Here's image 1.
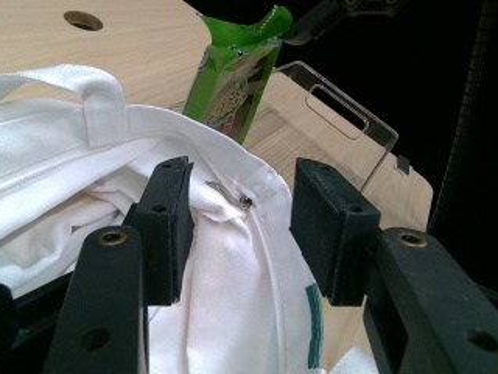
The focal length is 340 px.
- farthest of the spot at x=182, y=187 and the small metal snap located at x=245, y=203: the small metal snap located at x=245, y=203
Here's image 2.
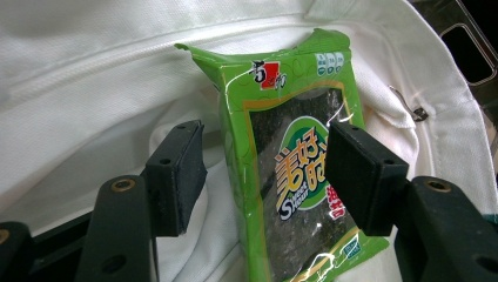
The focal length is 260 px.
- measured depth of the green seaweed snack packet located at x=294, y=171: 13.1 cm
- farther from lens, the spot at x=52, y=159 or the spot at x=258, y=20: the spot at x=258, y=20
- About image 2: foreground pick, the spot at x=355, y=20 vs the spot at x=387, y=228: the spot at x=387, y=228
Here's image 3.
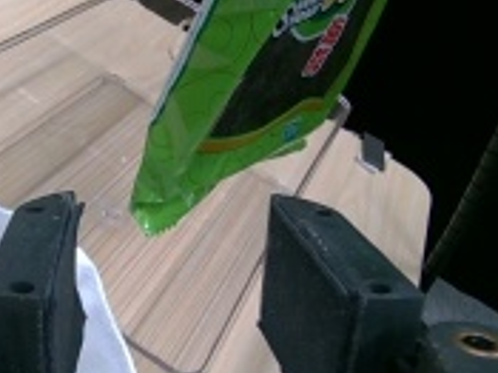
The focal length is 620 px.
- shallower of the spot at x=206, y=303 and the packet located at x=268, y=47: the packet located at x=268, y=47
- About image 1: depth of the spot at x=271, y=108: 49.7 cm
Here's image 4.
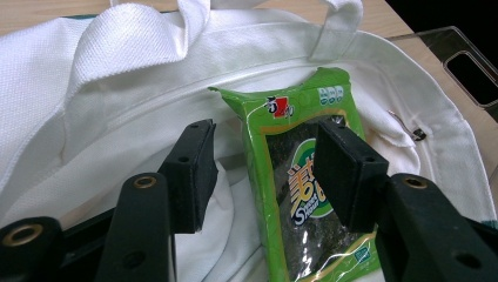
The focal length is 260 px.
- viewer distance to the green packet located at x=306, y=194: 15.7 cm
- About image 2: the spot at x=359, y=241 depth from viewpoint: 15.0 cm
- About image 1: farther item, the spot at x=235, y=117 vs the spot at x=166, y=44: the spot at x=166, y=44
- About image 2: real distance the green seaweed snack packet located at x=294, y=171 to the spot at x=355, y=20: 10.5 cm
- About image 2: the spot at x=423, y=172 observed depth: 16.8 cm
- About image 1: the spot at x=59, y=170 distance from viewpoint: 18.7 cm
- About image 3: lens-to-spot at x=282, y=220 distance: 10.6 cm
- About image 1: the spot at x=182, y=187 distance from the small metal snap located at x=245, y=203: 13.5 cm
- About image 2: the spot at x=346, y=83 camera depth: 15.4 cm
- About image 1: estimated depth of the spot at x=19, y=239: 19.7 cm
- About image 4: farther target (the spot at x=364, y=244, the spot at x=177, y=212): the spot at x=364, y=244
